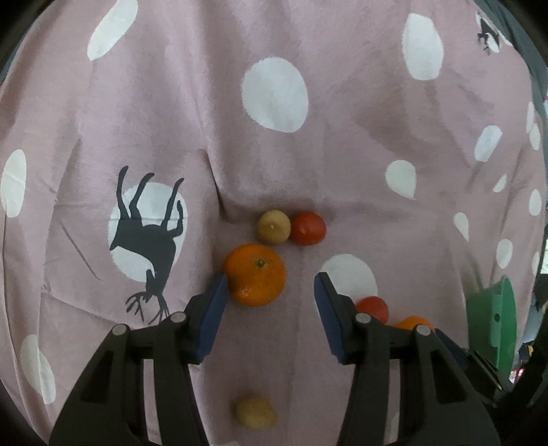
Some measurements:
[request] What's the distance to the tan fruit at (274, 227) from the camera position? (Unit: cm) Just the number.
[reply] 14.9
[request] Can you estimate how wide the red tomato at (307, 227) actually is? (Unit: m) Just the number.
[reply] 0.028
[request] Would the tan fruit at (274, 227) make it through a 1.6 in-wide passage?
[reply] yes
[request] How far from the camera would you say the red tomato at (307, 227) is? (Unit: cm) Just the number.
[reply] 15.6
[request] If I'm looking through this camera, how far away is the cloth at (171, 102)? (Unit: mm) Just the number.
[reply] 115
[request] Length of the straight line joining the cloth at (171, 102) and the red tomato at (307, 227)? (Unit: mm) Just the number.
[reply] 136
